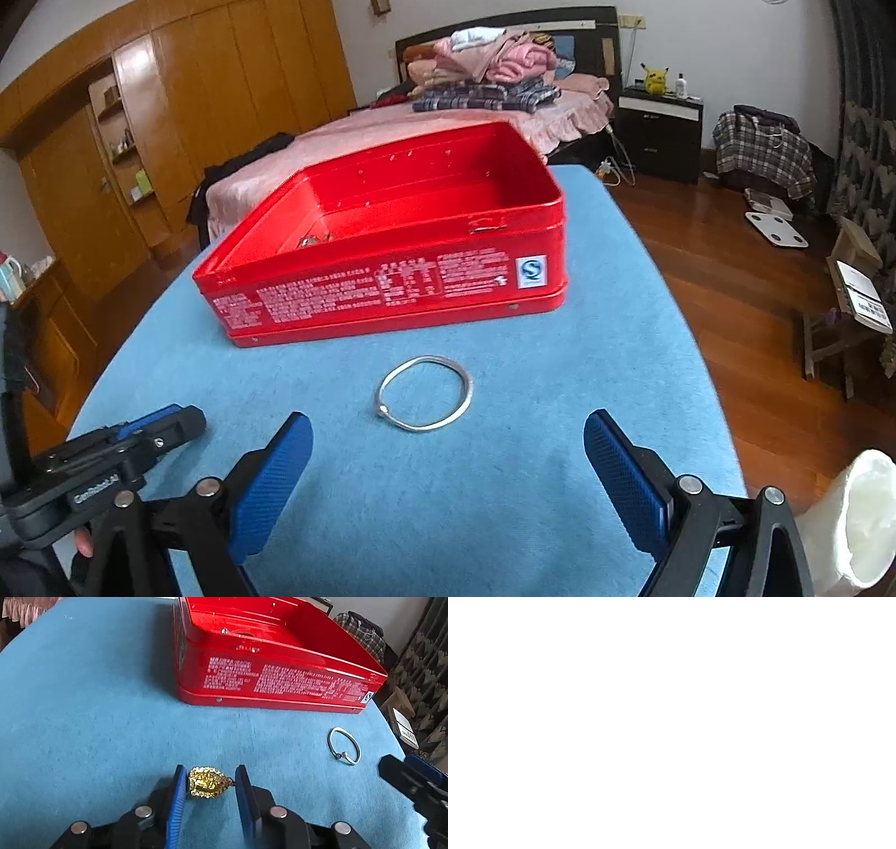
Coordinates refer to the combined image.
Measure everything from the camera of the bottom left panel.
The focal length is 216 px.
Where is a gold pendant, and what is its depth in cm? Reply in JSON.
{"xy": [206, 782], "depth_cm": 12.0}
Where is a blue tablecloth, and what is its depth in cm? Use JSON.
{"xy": [69, 718], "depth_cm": 14.1}
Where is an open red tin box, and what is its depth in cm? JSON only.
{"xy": [273, 658], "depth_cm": 15.6}
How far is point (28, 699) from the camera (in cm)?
13.9
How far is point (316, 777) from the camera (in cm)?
15.8
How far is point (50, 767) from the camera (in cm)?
11.1
